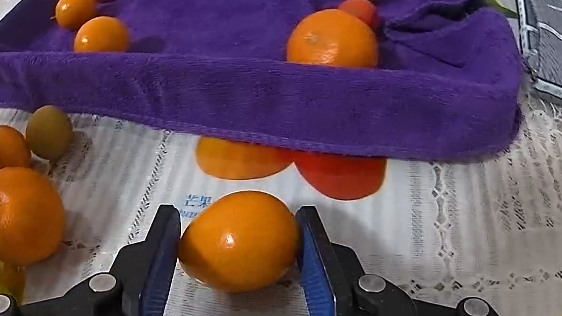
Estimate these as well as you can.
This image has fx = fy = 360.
Q: A vertical partition drawn in the image halfway between the oval orange fruit @ (x=241, y=243) and the yellow-green fruit @ (x=48, y=134) splits the picture in two. Which part holds the oval orange fruit @ (x=241, y=243): right or left?
A: right
Q: If I stand where the camera is, which way do I move my hand to go from the yellow-green fruit @ (x=48, y=134) to the oval orange fruit @ (x=241, y=243), left or right?
A: right
Q: Towing the oval orange fruit @ (x=241, y=243) and the yellow-green fruit @ (x=48, y=134) away from the lens together, is the yellow-green fruit @ (x=48, y=134) the trailing one?
A: no
